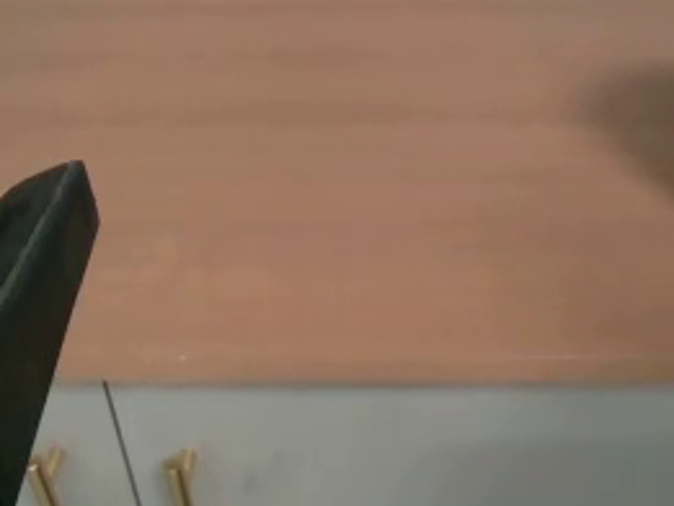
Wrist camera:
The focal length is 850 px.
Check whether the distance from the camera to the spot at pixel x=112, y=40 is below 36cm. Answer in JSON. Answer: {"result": false}
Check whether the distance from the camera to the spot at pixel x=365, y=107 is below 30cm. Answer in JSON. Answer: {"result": false}
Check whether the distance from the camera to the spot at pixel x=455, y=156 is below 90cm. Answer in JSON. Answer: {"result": true}
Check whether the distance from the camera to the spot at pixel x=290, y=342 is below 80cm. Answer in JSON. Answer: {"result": true}
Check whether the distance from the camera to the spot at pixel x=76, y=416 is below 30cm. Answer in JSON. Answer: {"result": false}
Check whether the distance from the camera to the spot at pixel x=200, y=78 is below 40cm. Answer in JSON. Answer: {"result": false}
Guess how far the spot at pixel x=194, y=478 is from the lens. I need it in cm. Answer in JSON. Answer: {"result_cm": 47.5}
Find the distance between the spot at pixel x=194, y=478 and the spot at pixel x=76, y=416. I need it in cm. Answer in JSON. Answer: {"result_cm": 7.8}
